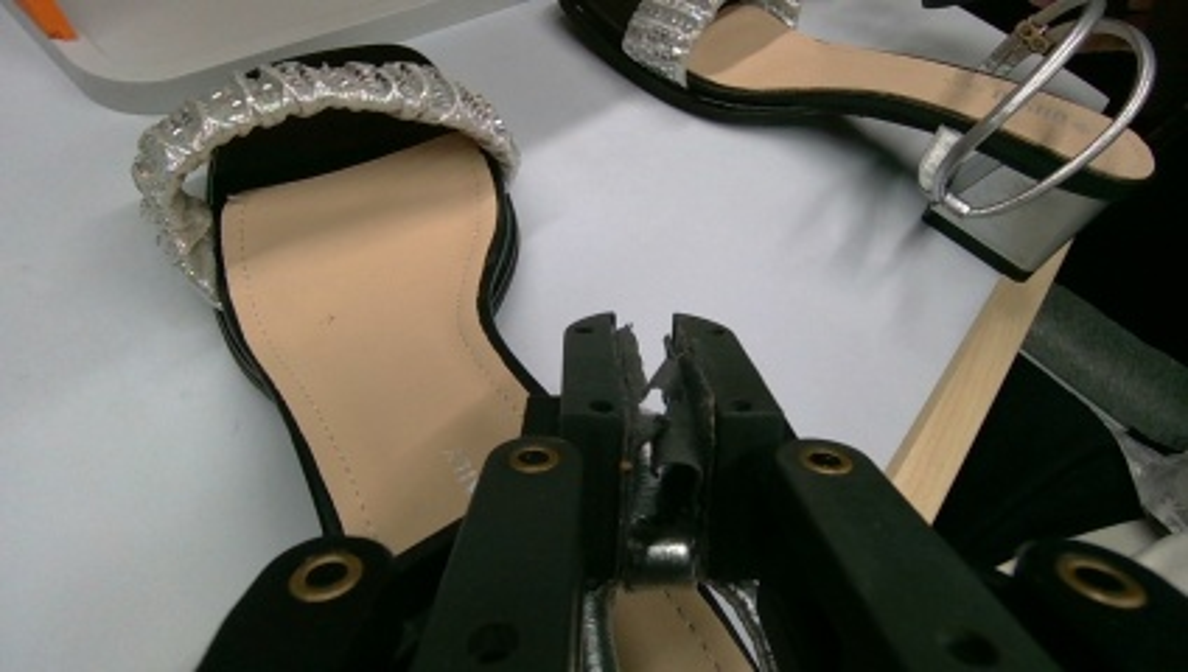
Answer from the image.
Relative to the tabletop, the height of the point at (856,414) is 0.000 meters.
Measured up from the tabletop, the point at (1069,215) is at 0.031 meters.
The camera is 0.152 meters above the tabletop.
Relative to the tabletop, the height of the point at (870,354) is 0.000 meters.
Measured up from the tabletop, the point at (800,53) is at 0.018 meters.
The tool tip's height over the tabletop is 0.059 meters.
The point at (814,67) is 0.021 meters above the tabletop.
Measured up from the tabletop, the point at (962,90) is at 0.043 meters.
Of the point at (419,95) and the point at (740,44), the point at (419,95) is higher.
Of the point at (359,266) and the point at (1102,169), the point at (1102,169) is higher.
